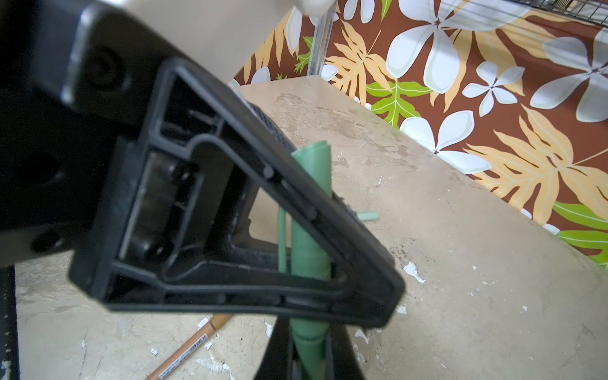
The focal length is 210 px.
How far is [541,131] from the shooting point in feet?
1.354

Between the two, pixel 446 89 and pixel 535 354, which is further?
pixel 446 89

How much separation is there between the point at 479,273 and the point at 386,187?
0.186 meters

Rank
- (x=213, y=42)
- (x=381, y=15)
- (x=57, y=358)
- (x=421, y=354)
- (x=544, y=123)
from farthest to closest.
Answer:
(x=381, y=15), (x=544, y=123), (x=421, y=354), (x=57, y=358), (x=213, y=42)

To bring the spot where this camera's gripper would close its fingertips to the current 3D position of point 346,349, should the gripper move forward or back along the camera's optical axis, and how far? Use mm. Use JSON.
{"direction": "back", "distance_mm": 31}

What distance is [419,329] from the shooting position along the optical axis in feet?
0.841

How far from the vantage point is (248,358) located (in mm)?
209

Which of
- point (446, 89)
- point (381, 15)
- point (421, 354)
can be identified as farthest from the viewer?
point (381, 15)

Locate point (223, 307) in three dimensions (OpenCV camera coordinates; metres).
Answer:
(-0.022, 0.031, 0.059)

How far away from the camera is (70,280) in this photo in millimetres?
59

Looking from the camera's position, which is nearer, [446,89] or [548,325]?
[548,325]

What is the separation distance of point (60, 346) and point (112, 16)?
287mm

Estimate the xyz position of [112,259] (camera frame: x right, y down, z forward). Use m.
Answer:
(-0.049, 0.017, 0.055)

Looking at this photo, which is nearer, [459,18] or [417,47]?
[459,18]

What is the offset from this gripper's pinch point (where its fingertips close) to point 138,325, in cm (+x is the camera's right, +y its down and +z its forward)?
(-16.2, 7.5, 11.6)

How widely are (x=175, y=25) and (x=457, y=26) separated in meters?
0.600

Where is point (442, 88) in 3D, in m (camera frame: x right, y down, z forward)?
(0.332, -0.225, 0.511)

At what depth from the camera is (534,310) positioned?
0.302 metres

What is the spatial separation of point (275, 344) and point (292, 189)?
0.159ft

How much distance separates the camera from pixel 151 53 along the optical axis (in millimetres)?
47

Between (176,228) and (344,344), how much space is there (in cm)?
6.0

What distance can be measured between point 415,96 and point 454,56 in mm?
108

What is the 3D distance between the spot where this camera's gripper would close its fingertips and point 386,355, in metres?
0.204

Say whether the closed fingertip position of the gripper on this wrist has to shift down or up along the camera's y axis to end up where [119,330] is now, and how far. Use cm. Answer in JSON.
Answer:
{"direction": "down", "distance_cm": 7.7}

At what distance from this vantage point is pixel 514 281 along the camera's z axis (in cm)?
32.9

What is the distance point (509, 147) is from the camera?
17.91 inches

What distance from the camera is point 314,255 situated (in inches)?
2.61
